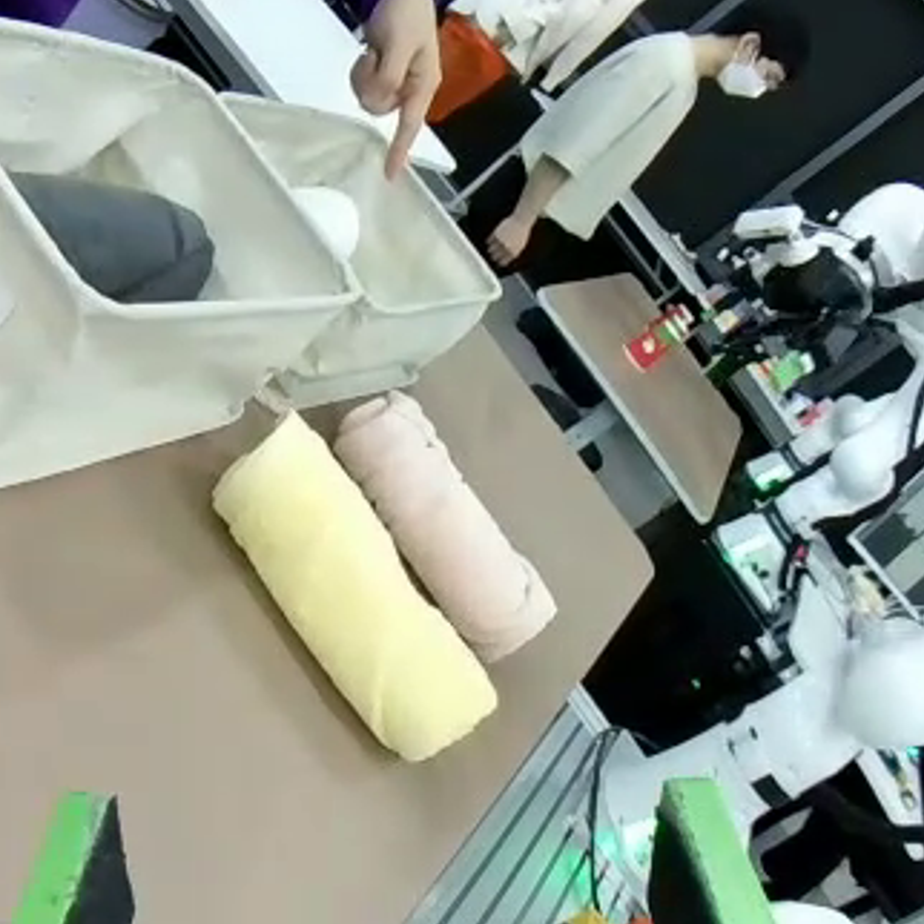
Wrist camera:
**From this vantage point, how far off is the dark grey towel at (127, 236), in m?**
I'd say 0.605 metres.

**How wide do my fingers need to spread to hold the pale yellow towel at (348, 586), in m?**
I'd put it at 0.075 metres.

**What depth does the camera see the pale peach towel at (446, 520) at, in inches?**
Somewhere near 29.7 inches.

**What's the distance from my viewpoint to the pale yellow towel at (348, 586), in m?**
About 0.605 metres from the camera.

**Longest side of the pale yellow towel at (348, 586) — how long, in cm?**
It's about 20.6 centimetres long.

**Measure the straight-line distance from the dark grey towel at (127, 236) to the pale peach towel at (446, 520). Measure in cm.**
About 30.4 centimetres apart.

